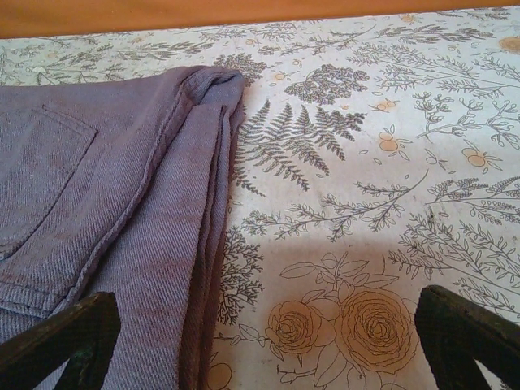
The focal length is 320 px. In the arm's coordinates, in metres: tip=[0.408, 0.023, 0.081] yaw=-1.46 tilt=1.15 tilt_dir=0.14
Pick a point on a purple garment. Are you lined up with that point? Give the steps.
Purple garment: pixel (106, 203)
Going straight down, the gripper lands at: (277, 358)
Error right in the image ≈ -0.092 m
Error up in the image ≈ 0.074 m
Image right, in the arm's axes = (cos(yaw), sin(yaw)) = (cos(-1.46), sin(-1.46)) = (0.111, -0.994)
Image up, in the arm's axes = (-sin(yaw), cos(yaw)) = (0.994, 0.111)
Move = error right · image right + error up · image up = -0.092 · (0.111, -0.994) + 0.074 · (0.994, 0.111) = (0.063, 0.100) m
Goal = tip + move = (0.408, 0.023) + (0.063, 0.100) = (0.471, 0.123) m
Distance to move = √(0.063² + 0.100²) = 0.118 m
Lined up (within 0.02 m)? 0.118 ≥ 0.02, so no
